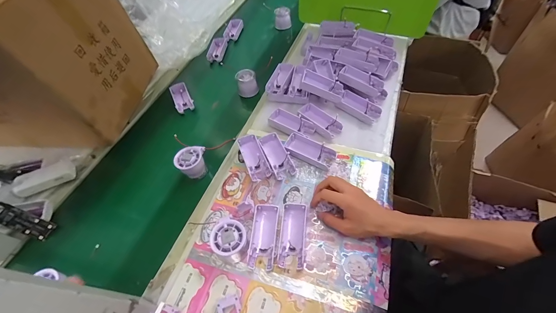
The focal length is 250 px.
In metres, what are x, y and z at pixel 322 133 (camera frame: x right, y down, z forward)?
(0.099, -0.052, 0.566)

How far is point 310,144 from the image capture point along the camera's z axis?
0.550 metres

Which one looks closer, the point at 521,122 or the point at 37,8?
the point at 37,8

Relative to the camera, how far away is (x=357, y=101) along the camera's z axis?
611 millimetres

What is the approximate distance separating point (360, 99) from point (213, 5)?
2.949 ft

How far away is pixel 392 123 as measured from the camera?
1.922 ft

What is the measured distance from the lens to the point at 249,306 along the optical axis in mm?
394

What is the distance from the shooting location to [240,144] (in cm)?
55.6

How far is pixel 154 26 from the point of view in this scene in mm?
922

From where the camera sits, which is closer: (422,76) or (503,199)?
(503,199)

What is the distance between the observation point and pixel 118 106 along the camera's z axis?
0.620 m

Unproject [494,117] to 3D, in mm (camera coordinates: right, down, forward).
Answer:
(983, -180, 1144)

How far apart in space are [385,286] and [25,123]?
0.801m

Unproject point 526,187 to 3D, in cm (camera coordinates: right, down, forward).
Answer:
(78.6, 9.8, 79.5)

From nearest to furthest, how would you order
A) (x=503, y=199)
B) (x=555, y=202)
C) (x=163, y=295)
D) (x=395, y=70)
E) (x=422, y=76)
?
1. (x=163, y=295)
2. (x=395, y=70)
3. (x=555, y=202)
4. (x=503, y=199)
5. (x=422, y=76)

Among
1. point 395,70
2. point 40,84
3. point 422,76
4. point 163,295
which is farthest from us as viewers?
point 422,76

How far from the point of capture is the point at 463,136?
87.7 cm

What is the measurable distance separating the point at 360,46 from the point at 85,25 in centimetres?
64.3

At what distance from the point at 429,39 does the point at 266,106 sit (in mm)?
719

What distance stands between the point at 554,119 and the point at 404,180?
0.522 m

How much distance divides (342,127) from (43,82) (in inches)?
23.07

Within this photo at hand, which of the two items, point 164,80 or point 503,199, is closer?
point 164,80

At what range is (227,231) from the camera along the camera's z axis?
0.416 m
